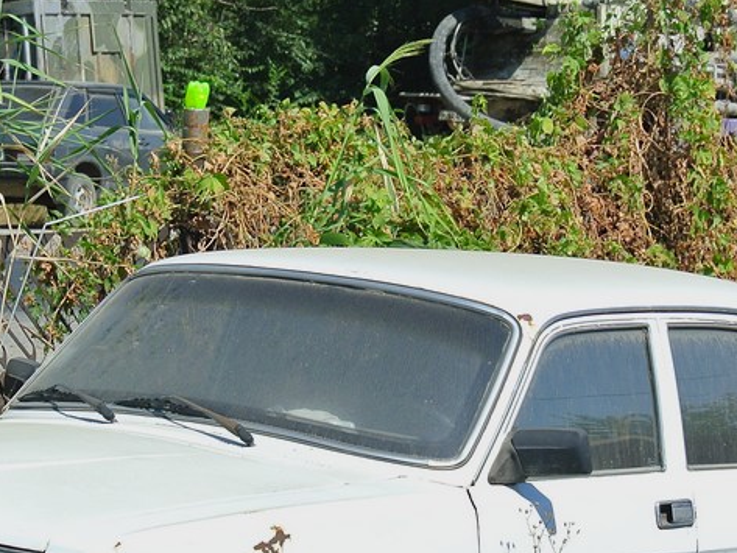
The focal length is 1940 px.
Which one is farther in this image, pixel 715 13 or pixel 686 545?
pixel 715 13

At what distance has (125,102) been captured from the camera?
8.02 m

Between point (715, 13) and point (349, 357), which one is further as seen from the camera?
point (715, 13)

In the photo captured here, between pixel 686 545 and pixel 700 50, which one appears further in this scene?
pixel 700 50

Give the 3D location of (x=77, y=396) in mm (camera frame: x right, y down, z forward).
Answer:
(-881, 363, 5840)

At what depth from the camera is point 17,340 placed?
790 cm

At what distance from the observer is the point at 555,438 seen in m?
5.27

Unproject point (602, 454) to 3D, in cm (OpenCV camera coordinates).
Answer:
(68, 52, 567)

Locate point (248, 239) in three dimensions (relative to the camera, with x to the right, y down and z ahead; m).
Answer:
(-0.50, -0.16, 8.09)

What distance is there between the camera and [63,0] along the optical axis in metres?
28.3

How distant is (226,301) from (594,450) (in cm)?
120

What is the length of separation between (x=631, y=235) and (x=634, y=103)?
0.72m

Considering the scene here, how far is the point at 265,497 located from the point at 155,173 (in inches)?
141

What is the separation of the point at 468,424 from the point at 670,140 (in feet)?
13.7

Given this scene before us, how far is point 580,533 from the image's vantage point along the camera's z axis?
541cm

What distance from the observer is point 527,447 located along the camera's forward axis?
525 cm

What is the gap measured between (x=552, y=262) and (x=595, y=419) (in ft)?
3.19

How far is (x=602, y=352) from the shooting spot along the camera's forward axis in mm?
5776

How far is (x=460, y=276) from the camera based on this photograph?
588 cm

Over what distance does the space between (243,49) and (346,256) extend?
3014 centimetres

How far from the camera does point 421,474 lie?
521 centimetres
